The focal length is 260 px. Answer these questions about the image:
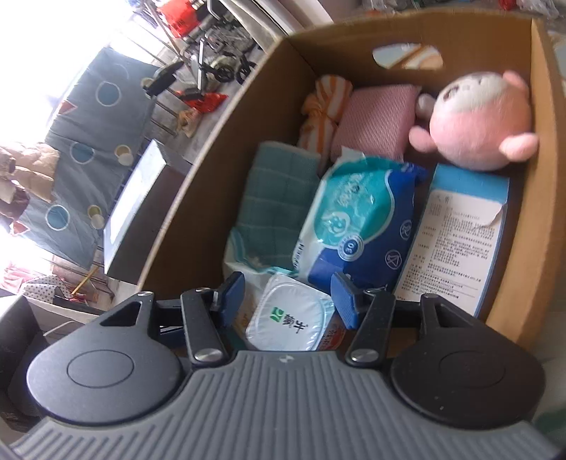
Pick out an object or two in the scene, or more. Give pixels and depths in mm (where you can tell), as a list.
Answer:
- wipes pack (360, 219): 193 mm
- teal towel (276, 191): 260 mm
- white yogurt cup (290, 318): 185 mm
- pink cloth (374, 117): 245 mm
- pink plush toy (477, 120): 139 mm
- open cardboard box (212, 141)

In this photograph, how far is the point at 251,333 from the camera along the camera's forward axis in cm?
20.2

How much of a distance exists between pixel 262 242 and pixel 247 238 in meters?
0.015

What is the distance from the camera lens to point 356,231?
0.191 meters

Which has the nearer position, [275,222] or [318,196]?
[318,196]

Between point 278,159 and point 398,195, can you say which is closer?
point 398,195

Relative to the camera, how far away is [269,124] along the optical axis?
0.291m

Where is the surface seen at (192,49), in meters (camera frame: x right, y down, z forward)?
(-0.648, -1.157, 1.477)

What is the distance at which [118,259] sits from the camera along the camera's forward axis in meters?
1.025

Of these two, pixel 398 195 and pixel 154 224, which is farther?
pixel 154 224

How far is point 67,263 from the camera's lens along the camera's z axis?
1695mm

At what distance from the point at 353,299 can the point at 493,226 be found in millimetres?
144

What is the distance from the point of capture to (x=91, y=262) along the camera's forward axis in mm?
1871

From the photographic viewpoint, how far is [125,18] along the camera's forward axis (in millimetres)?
1424

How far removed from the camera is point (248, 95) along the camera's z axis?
0.265m

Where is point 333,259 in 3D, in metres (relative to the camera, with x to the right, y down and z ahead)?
(0.035, 0.032, 0.195)

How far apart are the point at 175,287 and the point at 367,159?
0.766 feet

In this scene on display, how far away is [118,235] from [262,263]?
1094 mm
